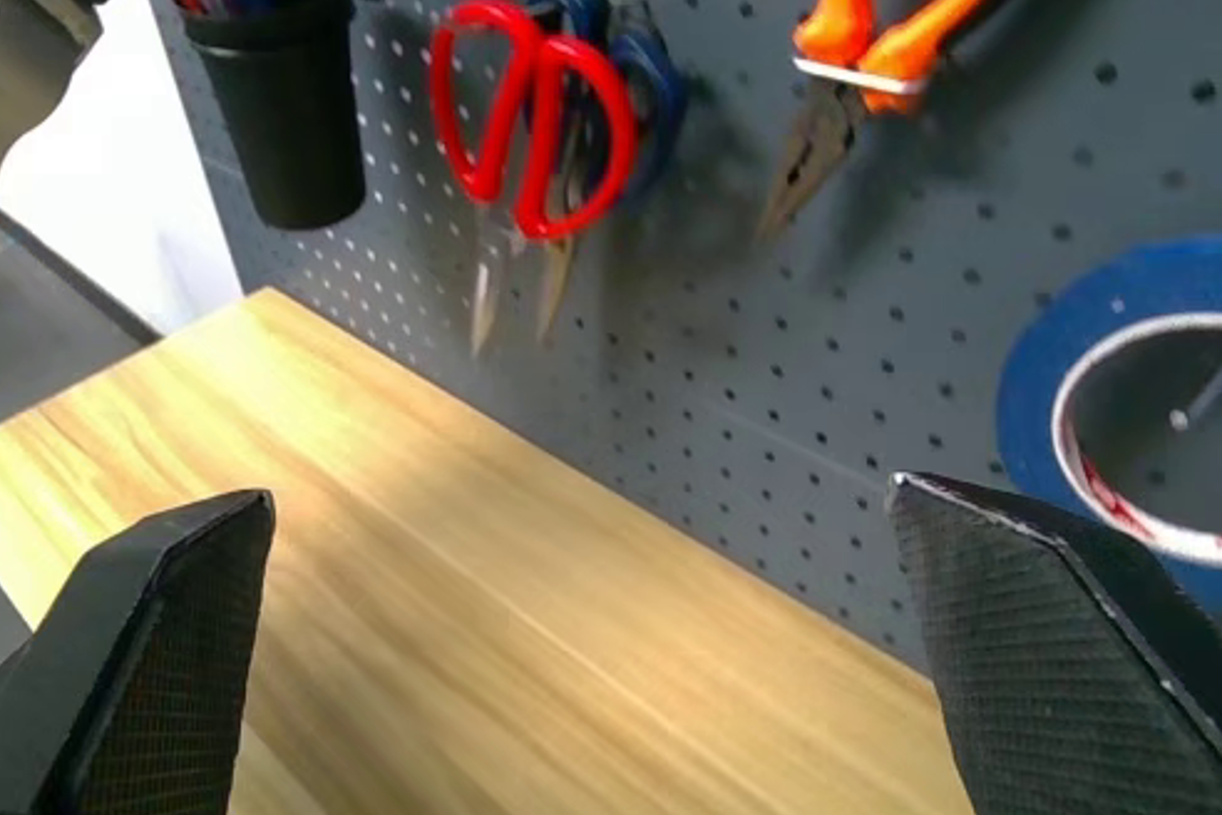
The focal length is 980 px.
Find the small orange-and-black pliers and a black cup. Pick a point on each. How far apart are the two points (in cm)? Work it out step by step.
Small orange-and-black pliers: at (865, 73), depth ~ 29.0 cm
Black cup: at (269, 98), depth ~ 45.5 cm
Offset in the image plane ~ 22.3 cm
Depth offset = 45.5 - 29.0 = 16.5 cm
Total distance = sqrt(offset in the image plane**2 + depth offset**2) = sqrt(22.3**2 + 16.5**2) = 27.7 cm
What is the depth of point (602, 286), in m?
0.512
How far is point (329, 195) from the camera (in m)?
0.516
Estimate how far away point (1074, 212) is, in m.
0.299
